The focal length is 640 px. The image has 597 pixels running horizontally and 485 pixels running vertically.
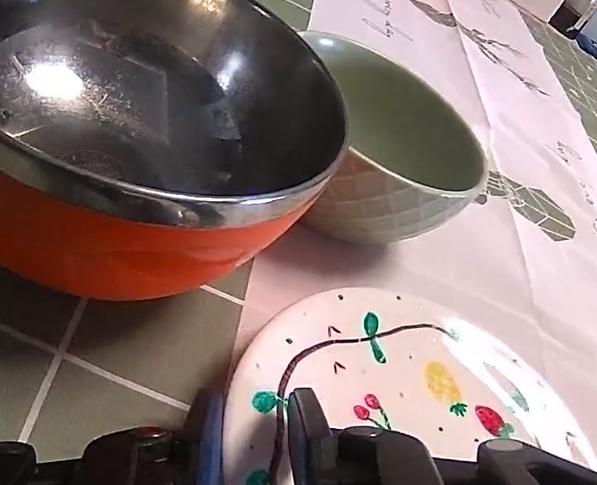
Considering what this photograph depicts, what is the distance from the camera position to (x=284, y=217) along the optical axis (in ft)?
0.50

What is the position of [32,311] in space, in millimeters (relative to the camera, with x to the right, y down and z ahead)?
(-76, 20, 173)

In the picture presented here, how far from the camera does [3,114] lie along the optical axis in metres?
0.17

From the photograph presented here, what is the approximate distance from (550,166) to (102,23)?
35.9 cm

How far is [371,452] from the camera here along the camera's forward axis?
104 millimetres

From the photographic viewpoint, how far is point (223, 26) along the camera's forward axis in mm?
210

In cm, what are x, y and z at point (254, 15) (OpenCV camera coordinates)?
(-1.5, -7.8, 21.0)

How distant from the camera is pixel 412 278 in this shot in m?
0.27

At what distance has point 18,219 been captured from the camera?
0.422ft

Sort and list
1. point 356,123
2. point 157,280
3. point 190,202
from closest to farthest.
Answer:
point 190,202, point 157,280, point 356,123

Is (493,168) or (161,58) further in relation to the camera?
(493,168)

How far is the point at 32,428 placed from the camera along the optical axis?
149 millimetres

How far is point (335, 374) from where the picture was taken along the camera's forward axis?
19.1 cm

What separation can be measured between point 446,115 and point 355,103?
41 millimetres

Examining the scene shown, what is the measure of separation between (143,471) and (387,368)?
11.9 centimetres

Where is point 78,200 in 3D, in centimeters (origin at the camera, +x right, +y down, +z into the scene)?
(-4.3, -0.8, 12.1)

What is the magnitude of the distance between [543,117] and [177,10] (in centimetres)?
41.8

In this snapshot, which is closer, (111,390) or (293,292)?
(111,390)

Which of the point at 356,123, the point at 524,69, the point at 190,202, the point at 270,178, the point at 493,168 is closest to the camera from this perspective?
the point at 190,202

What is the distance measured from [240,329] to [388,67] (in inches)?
5.71

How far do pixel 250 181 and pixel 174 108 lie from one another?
0.122 ft

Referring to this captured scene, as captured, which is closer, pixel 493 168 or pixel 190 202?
pixel 190 202

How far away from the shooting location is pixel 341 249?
0.26 metres
